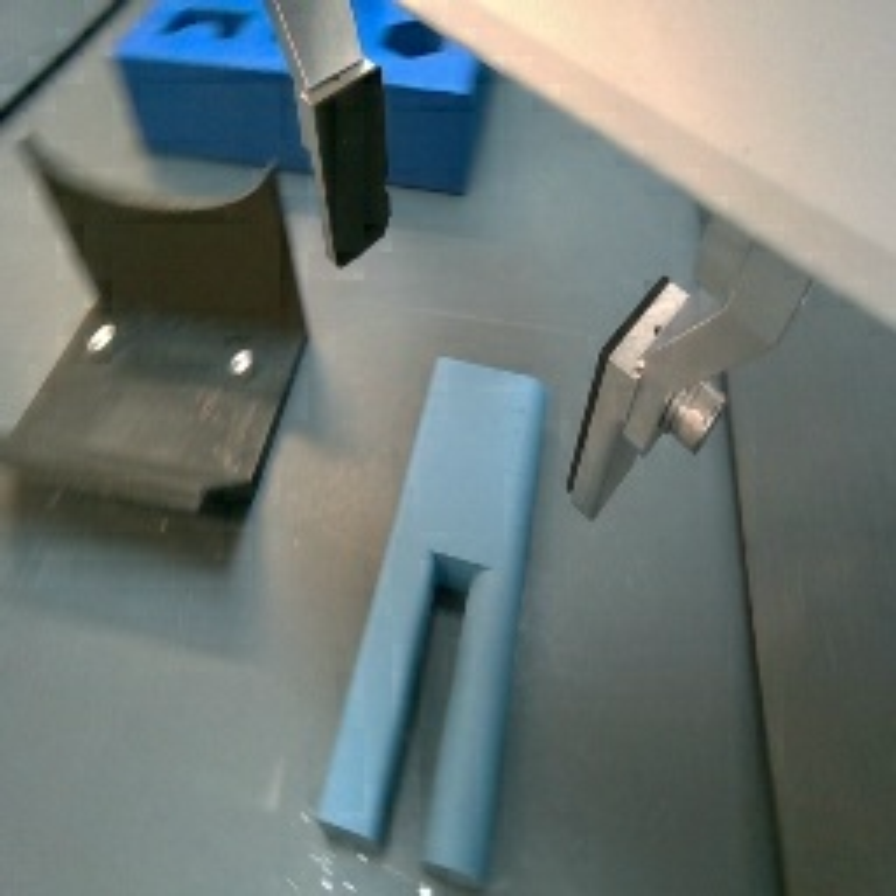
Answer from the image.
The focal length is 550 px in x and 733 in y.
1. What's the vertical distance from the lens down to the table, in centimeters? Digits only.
19.9
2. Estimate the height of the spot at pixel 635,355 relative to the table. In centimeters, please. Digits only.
12.0
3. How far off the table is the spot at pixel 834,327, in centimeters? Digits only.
4.2
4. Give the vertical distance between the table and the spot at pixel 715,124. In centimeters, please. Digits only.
16.4
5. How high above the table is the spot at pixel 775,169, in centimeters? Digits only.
16.2
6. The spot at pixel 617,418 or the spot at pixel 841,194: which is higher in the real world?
spot at pixel 841,194
